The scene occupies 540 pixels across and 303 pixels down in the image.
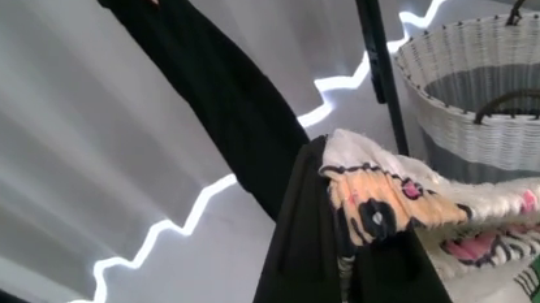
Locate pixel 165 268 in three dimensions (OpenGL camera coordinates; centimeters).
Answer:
(-31.3, -35.7, -129.1)

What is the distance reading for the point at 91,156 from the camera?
108.3 cm

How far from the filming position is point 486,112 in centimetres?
70.7

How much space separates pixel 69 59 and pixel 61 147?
223 millimetres

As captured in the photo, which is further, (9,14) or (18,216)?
(18,216)

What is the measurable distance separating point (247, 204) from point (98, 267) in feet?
1.58

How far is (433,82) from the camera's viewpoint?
3.292 feet

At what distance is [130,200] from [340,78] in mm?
771

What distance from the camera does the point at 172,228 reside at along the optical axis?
1326 millimetres

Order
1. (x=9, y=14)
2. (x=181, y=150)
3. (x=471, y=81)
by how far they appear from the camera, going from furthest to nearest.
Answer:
(x=181, y=150) > (x=471, y=81) > (x=9, y=14)

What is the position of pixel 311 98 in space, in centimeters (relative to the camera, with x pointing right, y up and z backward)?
(13.8, 17.1, -137.1)

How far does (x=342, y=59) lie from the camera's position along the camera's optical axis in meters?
1.39

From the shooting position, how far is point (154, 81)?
1.07m

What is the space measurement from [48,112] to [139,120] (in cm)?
21.0

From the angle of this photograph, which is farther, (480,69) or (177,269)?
(177,269)

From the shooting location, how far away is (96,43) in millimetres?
947

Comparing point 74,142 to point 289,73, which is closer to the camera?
point 74,142

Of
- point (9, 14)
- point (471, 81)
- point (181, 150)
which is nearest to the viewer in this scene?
point (9, 14)

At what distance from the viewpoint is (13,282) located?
3.647 feet

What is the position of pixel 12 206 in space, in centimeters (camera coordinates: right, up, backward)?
(-61.6, -13.2, -104.2)

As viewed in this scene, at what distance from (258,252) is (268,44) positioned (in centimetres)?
59.7

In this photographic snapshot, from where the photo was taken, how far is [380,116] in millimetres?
1366

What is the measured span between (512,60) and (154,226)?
1.07 m
